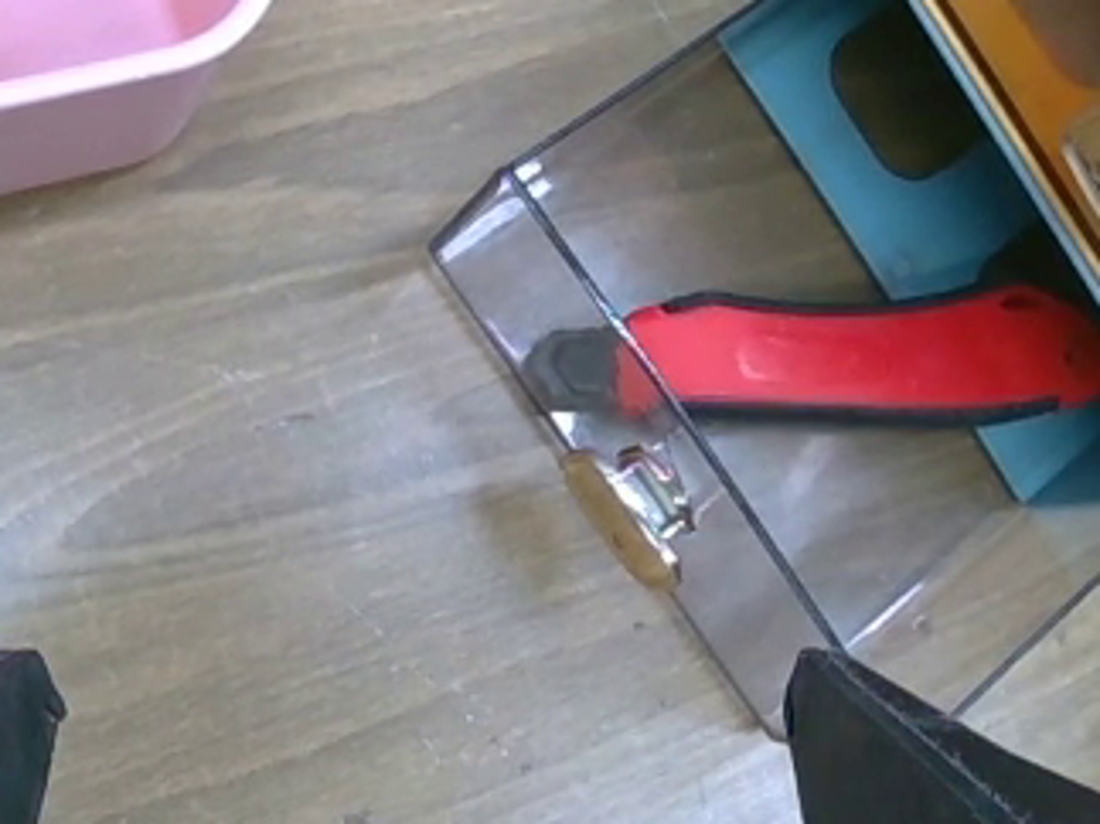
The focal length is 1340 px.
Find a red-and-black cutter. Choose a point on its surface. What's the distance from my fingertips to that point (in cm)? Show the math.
Where the fingertips would meet: pixel (411, 682), depth ~ 14.9 cm
Red-and-black cutter: pixel (992, 352), depth ~ 35.3 cm
Ahead = object depth - fingertip depth = 35.3 - 14.9 = 20.4 cm
Right of the fingertips ~ 14.5 cm
Down from the fingertips ~ -6.2 cm
Straight-line distance = sqrt(ahead**2 + right**2 + down**2) = sqrt(20.4**2 + 14.5**2 + (-6.2)**2) = 25.8 cm
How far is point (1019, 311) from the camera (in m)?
0.357
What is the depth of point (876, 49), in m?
0.375
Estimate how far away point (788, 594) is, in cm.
36.2
